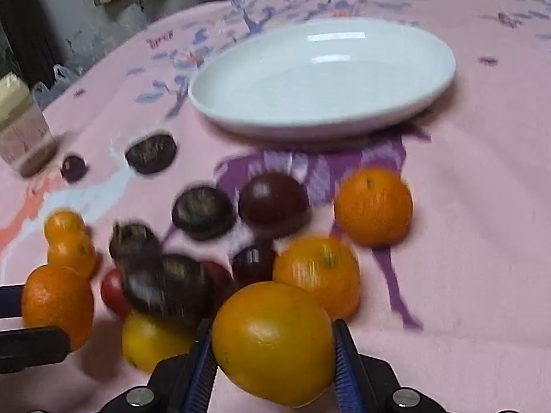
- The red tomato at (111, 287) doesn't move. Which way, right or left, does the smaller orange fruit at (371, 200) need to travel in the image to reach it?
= left
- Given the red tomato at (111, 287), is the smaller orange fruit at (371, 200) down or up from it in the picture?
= up
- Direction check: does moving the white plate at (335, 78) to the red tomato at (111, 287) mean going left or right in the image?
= left
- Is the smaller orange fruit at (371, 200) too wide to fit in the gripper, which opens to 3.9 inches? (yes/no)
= no
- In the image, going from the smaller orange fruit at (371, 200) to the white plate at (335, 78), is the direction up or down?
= up
